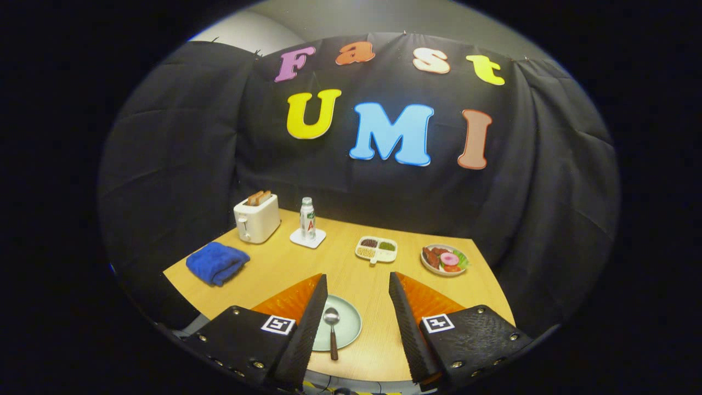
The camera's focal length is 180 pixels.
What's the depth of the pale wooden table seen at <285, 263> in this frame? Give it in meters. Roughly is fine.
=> 0.57 meters
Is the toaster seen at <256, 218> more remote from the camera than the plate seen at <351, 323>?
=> yes
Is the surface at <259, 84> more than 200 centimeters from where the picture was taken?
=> no
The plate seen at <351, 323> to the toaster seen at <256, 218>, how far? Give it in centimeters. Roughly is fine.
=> 54 centimeters
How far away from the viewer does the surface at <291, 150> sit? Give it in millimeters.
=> 898 millimeters
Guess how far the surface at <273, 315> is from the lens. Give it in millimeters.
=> 68 millimeters
